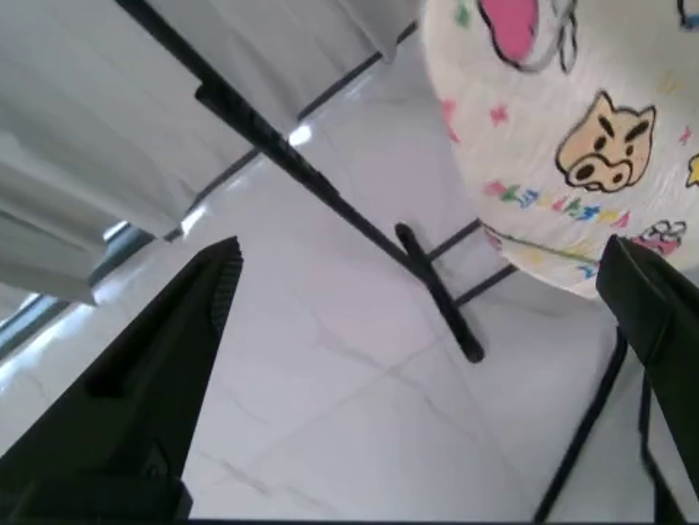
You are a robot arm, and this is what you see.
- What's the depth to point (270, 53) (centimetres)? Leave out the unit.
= 141.7
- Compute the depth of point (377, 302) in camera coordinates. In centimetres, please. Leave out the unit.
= 120.1
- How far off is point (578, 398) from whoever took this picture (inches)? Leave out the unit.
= 35.2
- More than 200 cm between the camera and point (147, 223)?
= no
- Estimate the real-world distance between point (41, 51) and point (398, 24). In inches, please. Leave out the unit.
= 38.0
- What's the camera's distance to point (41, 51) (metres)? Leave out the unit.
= 1.199
